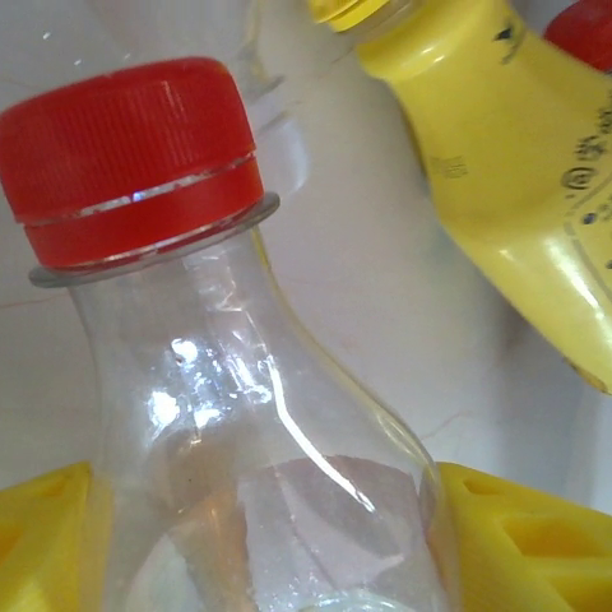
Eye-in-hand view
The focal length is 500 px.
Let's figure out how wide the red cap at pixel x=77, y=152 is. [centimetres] 2 cm.
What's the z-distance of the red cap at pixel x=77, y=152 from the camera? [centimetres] 6 cm.
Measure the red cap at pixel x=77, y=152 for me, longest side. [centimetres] 4 cm.
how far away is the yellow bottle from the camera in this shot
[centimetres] 14 cm.
